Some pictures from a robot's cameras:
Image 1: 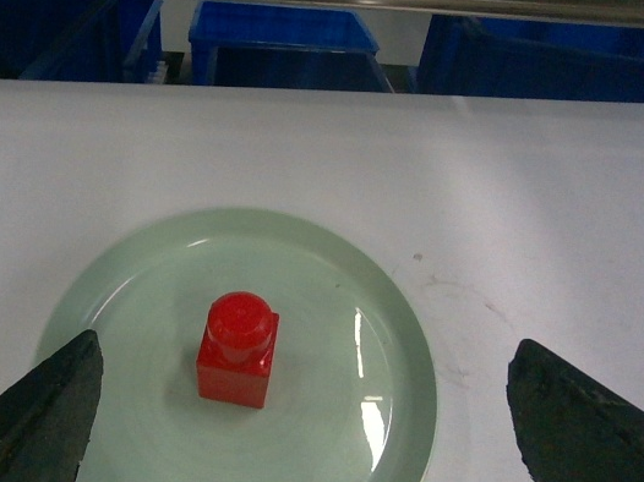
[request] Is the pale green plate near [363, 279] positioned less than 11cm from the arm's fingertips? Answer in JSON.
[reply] {"answer": false}
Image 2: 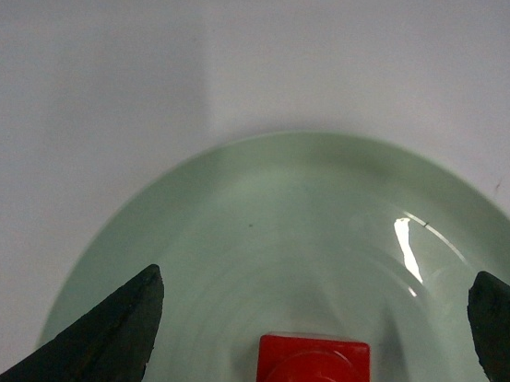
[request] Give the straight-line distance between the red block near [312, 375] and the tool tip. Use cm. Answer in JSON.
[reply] {"answer_cm": 2.5}
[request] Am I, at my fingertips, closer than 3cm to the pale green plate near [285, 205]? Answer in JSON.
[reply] {"answer": false}
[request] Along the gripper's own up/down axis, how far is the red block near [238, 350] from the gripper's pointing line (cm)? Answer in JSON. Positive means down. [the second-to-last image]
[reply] {"down_cm": 6.7}
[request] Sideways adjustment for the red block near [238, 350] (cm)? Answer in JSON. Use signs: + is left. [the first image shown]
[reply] {"left_cm": 2.0}
